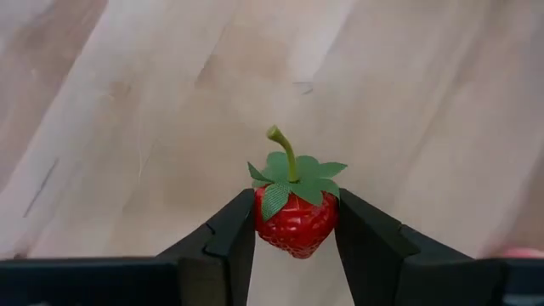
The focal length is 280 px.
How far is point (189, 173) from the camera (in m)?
0.121
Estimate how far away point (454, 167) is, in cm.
14.4
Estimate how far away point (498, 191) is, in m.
0.150
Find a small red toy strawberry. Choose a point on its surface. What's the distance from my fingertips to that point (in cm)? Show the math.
Where the fingertips would meet: pixel (299, 203), depth ≈ 11.0 cm
Small red toy strawberry: pixel (297, 192), depth ≈ 9.5 cm
Forward = object depth - fingertip depth = 9.5 - 11.0 = -1.5 cm
Right of the fingertips ≈ -0.2 cm
Down from the fingertips ≈ -0.6 cm
Total distance = √(forward² + right² + down²) = √((-1.5)² + (-0.2)² + (-0.6)²) = 1.6 cm
